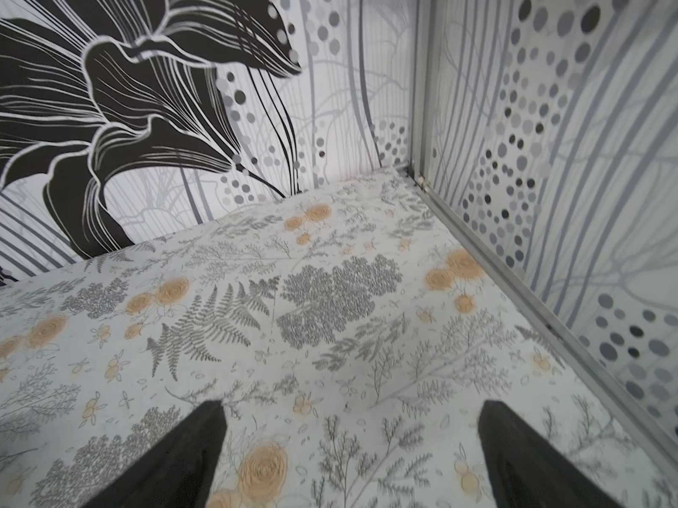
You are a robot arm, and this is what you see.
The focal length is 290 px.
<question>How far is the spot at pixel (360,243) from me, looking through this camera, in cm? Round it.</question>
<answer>38 cm</answer>
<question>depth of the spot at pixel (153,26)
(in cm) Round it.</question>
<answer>32 cm</answer>
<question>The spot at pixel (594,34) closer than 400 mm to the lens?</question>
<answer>yes</answer>
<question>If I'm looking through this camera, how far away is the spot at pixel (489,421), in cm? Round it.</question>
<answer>9 cm</answer>
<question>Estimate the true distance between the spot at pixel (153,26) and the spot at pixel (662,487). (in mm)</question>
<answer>584 mm</answer>
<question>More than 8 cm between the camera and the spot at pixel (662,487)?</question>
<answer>yes</answer>
